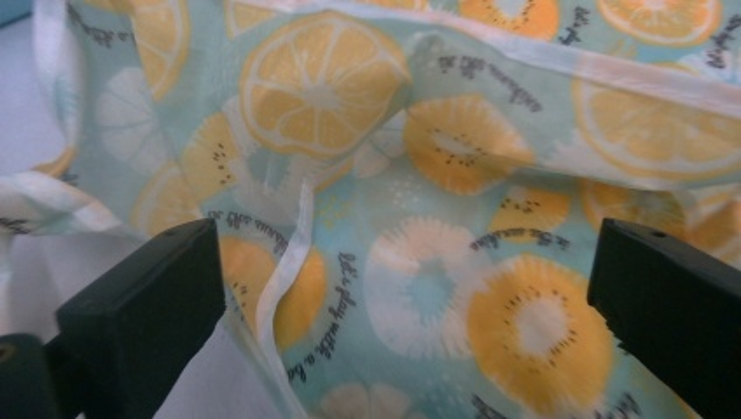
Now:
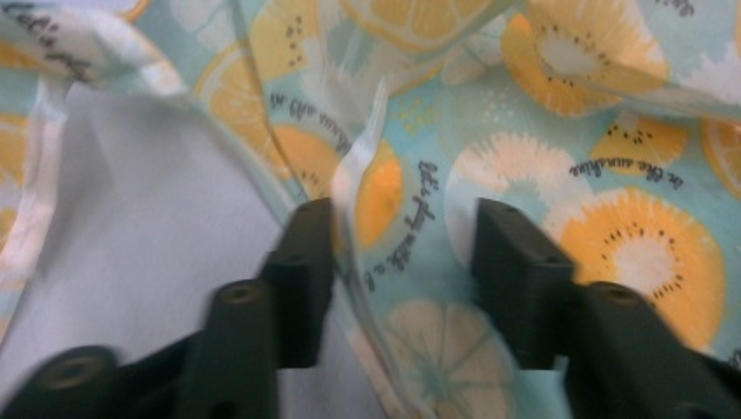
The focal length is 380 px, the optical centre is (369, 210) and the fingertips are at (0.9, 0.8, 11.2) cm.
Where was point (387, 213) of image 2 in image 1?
[314, 305]
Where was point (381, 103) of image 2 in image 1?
[308, 201]
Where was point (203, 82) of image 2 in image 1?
[139, 206]
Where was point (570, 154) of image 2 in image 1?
[470, 230]
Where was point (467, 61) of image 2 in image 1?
[374, 156]
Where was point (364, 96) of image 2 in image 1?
[289, 202]
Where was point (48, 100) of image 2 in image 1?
out of view
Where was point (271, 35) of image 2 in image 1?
[201, 161]
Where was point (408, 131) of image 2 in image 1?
[327, 227]
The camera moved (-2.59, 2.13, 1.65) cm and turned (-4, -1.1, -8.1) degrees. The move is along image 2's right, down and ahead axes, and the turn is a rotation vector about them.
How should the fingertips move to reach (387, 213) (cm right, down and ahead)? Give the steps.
Same point in image 1: (314, 305)
Lens distortion: small
Corrected for the turn = (314, 305) rotated by (4, 1.1, 8.1) degrees = (311, 269)
Disparity in x = 311 - 387 = -76 px
Pixels from centre = 311 - 369 = -58 px
Depth = (focal length * move right - pixels from centre * move ahead) / disparity = (380 * (-2.59) - (-58) * 1.65) / (-76) = (-984.2 - (-95.7)) / (-76) = -888.5 / (-76) = 11.7 cm
Right of the camera = (x - centre x) * depth / focal length = (387 - 369) * 11.7 / 380 = 0.6 cm
Down from the camera = (y - centre y) * depth / focal length = (213 - 210) * 11.7 / 380 = 0.1 cm
Offset = (right, down, depth) - fingertips = (0.6, 0.1, 11.7) - (0.9, 0.8, 11.2) = (-0.3, -0.7, 0.5) cm
If I closed now, would that point be between the fingertips? maybe
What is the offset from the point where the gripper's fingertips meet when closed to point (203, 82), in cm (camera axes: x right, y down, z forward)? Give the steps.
Same point in image 1: (139, 206)
Lens distortion: small
Corrected for the turn = (139, 206) rotated by (4, 1.1, 8.1) degrees = (152, 148)
Disparity in y = 148 - 82 = 66 px
Pixels from centre = 148 - 210 = -62 px
Depth = (focal length * move down - pixels from centre * move ahead) / disparity = (380 * 2.13 - (-62) * 1.65) / 66 = (809.4 - (-102.3)) / 66 = 911.7 / 66 = 13.8 cm
Right of the camera = (x - centre x) * depth / focal length = (203 - 369) * 13.8 / 380 = -6.0 cm
Down from the camera = (y - centre y) * depth / focal length = (82 - 210) * 13.8 / 380 = -4.6 cm
Offset = (right, down, depth) - fingertips = (-6.0, -4.6, 13.8) - (0.9, 0.8, 11.2) = (-6.9, -5.4, 2.6) cm
If I closed now, would that point be between the fingertips? no
